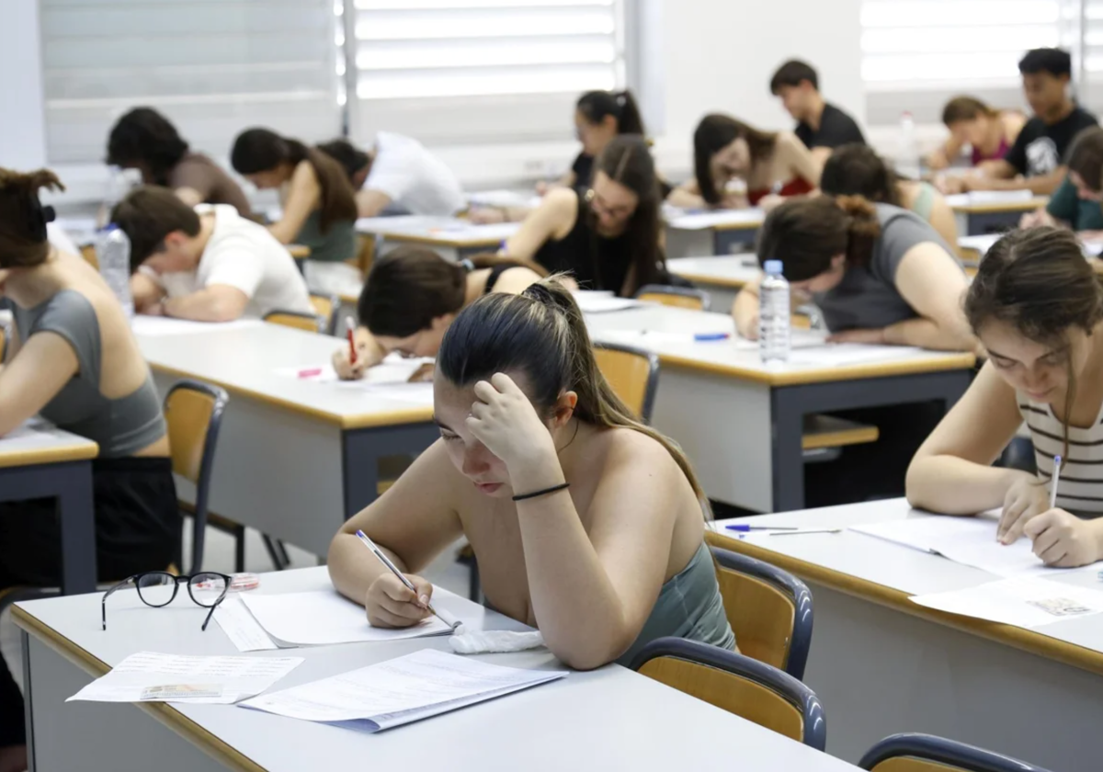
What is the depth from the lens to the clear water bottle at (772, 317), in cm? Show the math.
Edges: (774, 259), (774, 360)
True span across the view ≈ 24.6 cm
Apparent span = 360 − 259 = 101 px
Focal length ≈ 1530 px
Depth = focal length × true span / apparent span = 1530 × 24.6 / 101 = 372.7 cm
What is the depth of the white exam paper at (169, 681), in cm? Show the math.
Edges: (67, 701), (302, 659)
True span across the view ≈ 27.6 cm
Apparent span = √((302 − 67)² + (701 − 659)²) = 239 px
Depth = focal length × true span / apparent span = 1530 × 27.6 / 239 = 176.7 cm
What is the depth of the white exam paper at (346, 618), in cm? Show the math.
Edges: (240, 594), (450, 628)
True span across the view ≈ 27.5 cm
Apparent span = √((450 − 240)² + (628 − 594)²) = 213 px
Depth = focal length × true span / apparent span = 1530 × 27.5 / 213 = 197.5 cm
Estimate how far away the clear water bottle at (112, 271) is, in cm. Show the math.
Edges: (122, 230), (127, 317)
True span across the view ≈ 28.0 cm
Apparent span = √((127 − 122)² + (317 − 230)²) = 87 px
Depth = focal length × true span / apparent span = 1530 × 28.0 / 87 = 492.4 cm
